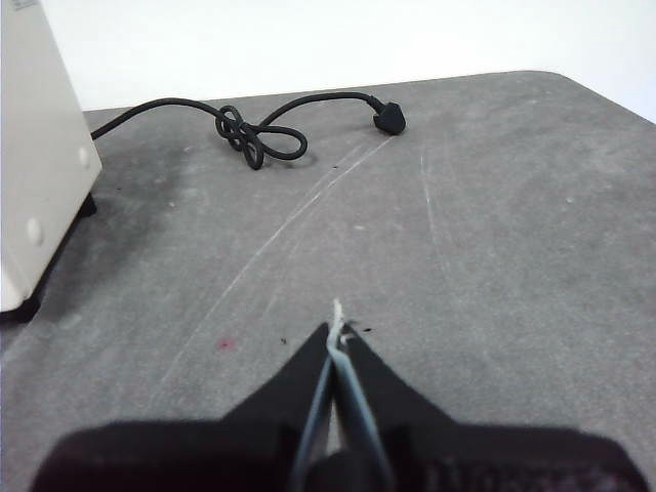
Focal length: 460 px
the oven vs the plug farther: The plug.
the plug est. width: 3.1 centimeters.
the oven near (36,154) to the plug near (388,117) dist: 34.9 centimeters.
